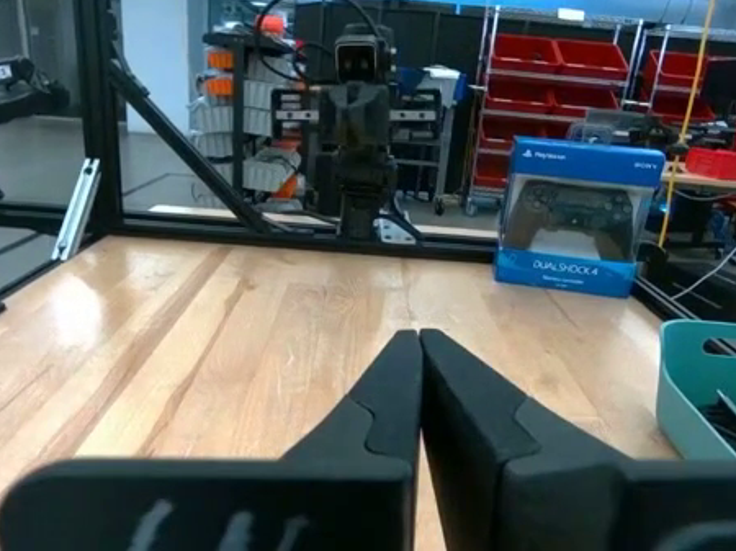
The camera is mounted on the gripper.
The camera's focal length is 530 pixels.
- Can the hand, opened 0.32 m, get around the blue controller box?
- yep
